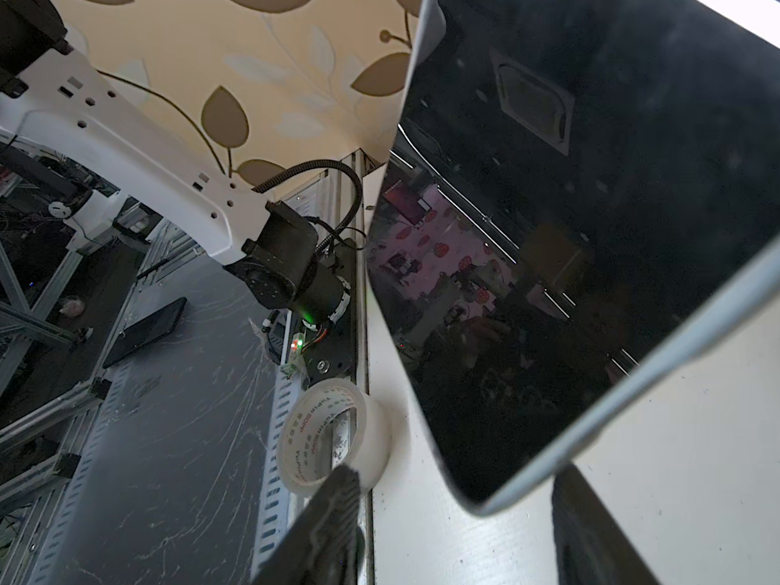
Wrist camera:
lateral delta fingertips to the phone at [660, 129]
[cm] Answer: right 2.7 cm
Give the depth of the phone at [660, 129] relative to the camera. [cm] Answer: about 5.2 cm
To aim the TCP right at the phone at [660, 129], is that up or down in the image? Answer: up
